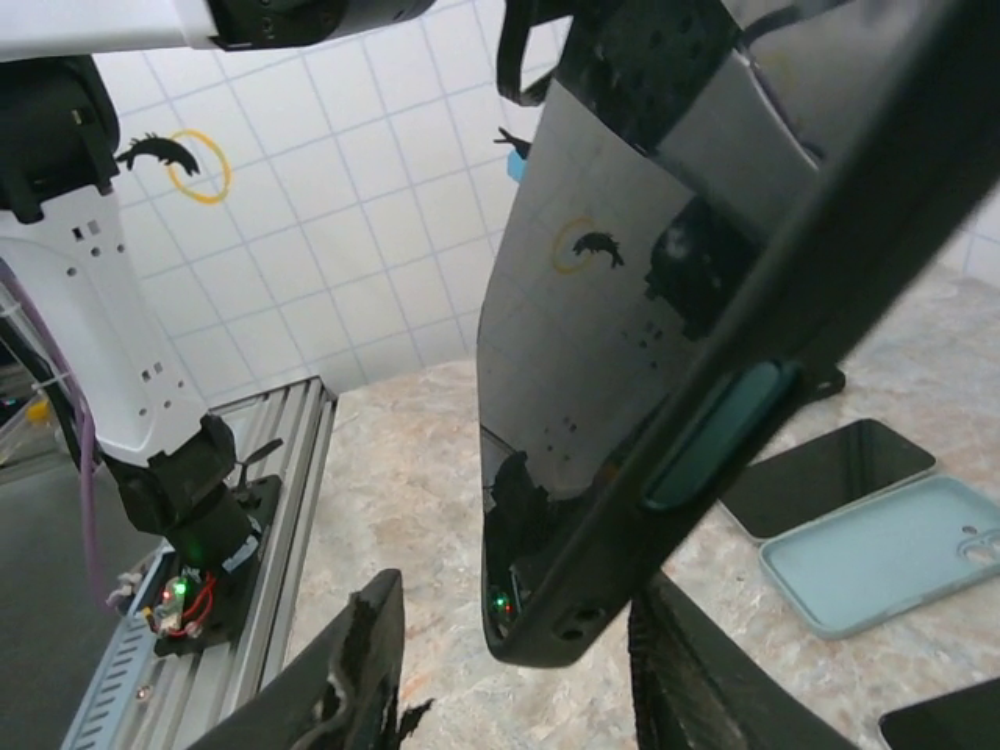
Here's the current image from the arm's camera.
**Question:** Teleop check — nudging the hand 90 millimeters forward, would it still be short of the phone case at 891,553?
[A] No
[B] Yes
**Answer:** B

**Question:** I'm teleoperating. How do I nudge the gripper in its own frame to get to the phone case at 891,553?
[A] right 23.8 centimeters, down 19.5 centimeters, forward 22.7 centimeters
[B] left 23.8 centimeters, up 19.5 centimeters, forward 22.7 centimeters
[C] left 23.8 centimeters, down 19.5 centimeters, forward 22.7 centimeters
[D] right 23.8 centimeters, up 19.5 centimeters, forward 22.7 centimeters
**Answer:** A

